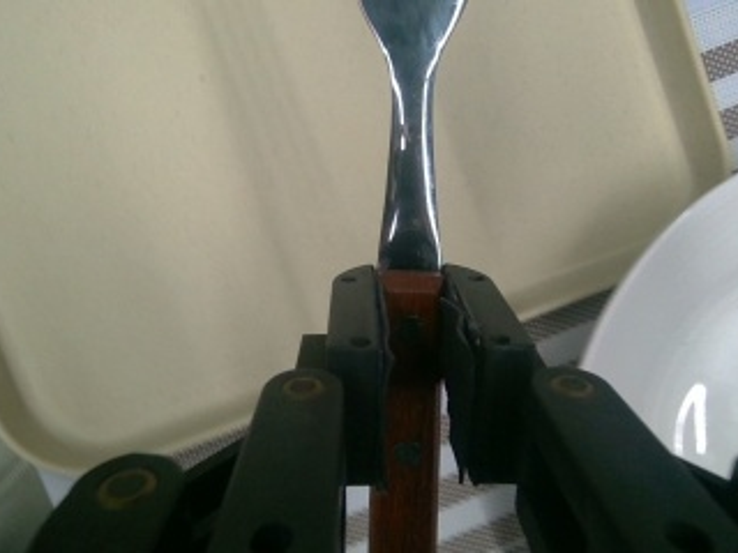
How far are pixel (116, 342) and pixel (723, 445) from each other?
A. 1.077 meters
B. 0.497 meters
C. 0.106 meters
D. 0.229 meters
D
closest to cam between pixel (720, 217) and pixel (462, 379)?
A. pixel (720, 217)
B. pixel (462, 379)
B
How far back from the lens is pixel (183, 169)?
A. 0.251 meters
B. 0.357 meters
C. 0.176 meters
C
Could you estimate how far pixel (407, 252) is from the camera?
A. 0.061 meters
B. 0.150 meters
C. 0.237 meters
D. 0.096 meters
D
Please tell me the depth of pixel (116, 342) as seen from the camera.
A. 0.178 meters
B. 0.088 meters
A
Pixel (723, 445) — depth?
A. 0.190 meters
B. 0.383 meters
A
